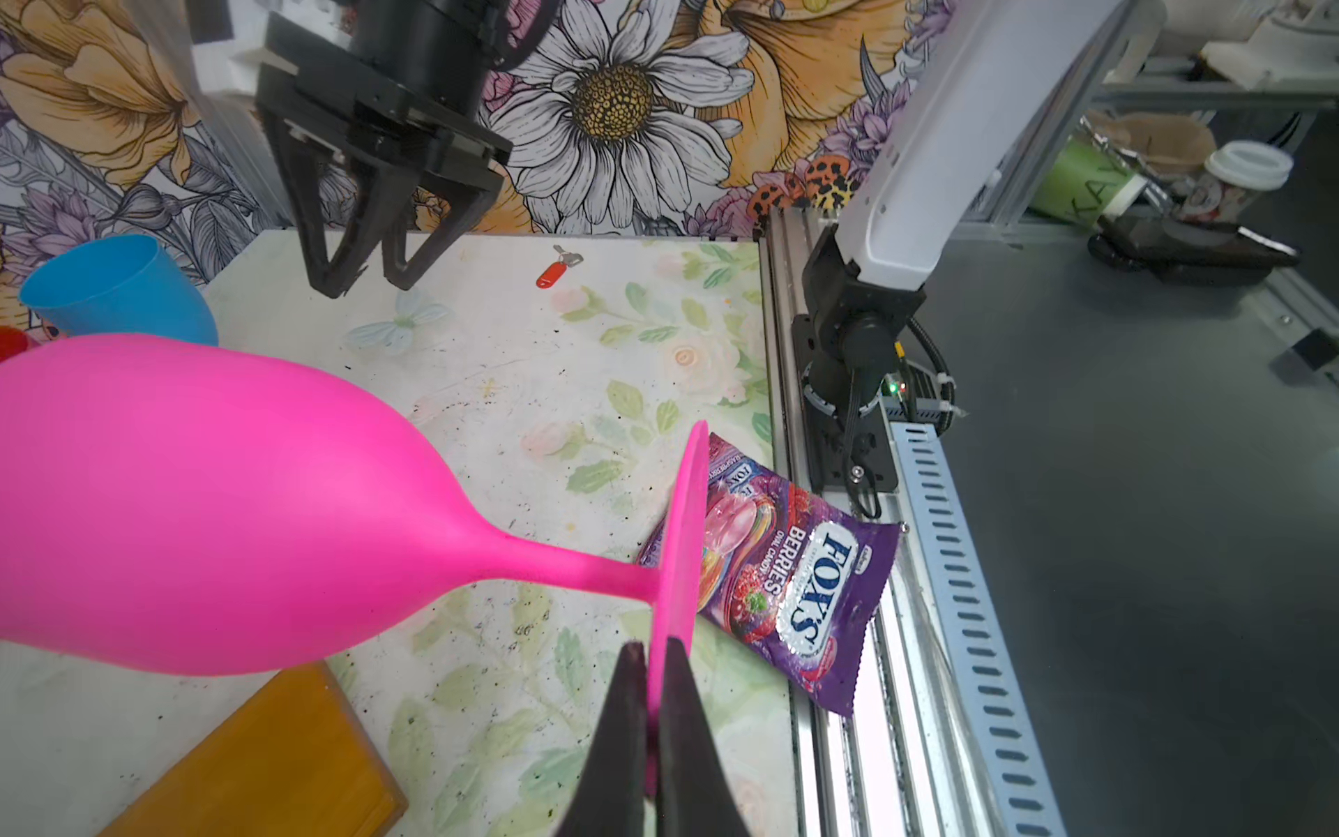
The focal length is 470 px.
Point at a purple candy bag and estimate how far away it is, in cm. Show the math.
Position in the image: (797, 565)
Opposite edges: (746, 643), (820, 498)
Apparent size = √((820 - 746)² + (643 - 498)²) = 163 px
Actual size ≈ 11.8 cm
Depth = focal length · actual size / apparent size = 470 · 11.8 / 163 = 34.0 cm
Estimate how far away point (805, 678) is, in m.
0.30
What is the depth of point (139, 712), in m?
0.32
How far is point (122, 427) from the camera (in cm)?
8.9
